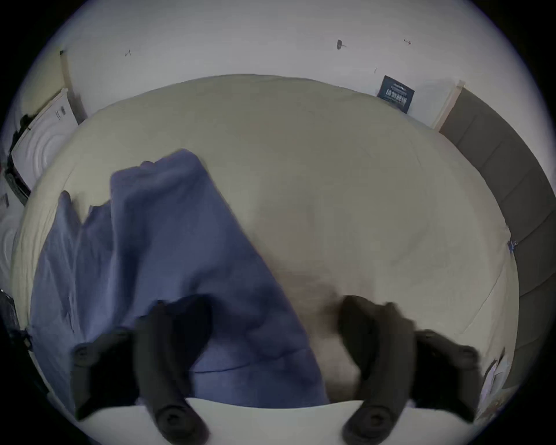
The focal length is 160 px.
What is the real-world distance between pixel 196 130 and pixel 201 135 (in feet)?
0.052

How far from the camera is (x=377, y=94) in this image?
49.5cm

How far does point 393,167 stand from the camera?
174 millimetres

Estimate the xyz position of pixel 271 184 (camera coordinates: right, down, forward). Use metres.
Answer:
(-0.005, -0.031, 0.132)

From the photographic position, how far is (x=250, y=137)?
0.539 ft

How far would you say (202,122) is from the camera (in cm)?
17.8

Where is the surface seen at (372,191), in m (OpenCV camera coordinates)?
(0.094, -0.032, 0.144)

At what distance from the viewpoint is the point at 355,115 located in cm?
25.5

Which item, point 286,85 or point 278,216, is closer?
point 278,216

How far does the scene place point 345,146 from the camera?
0.584 feet

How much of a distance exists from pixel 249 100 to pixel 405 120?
48.6 centimetres

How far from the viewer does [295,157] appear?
0.153 meters

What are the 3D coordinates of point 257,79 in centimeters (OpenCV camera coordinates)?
(-5.5, -38.8, 33.3)

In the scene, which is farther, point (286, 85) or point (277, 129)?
point (286, 85)

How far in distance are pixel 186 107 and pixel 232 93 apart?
9.7cm

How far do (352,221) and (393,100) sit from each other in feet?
2.695

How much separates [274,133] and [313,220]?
0.389 ft

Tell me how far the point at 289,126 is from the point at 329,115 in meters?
0.098

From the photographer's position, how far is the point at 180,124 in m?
0.177

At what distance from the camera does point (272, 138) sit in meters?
0.166

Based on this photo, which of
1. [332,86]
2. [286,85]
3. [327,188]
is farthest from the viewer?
[332,86]

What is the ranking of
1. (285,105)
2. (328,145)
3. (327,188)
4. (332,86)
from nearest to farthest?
(327,188), (328,145), (285,105), (332,86)

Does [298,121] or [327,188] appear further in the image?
[298,121]
